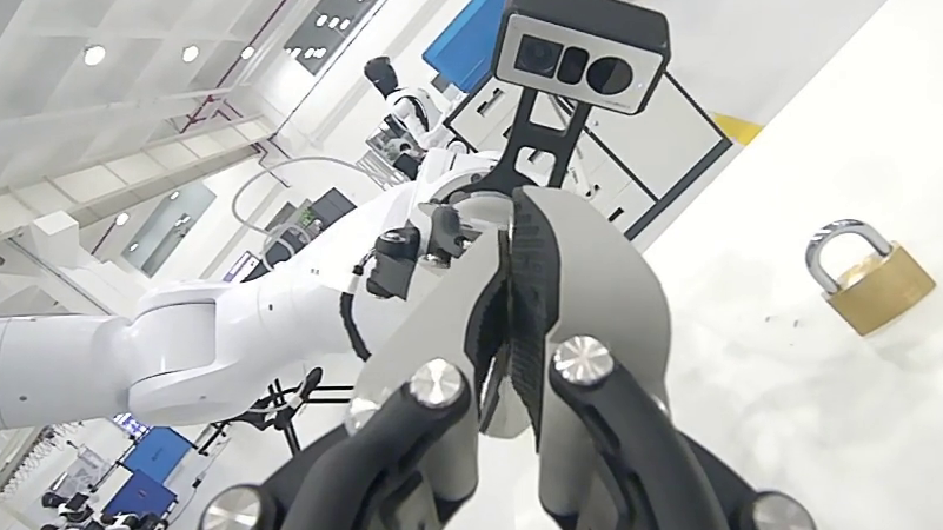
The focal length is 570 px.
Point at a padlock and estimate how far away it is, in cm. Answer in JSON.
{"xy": [871, 282], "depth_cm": 27.5}
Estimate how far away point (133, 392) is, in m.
0.396
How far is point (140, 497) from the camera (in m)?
3.992
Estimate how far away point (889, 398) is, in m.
0.250
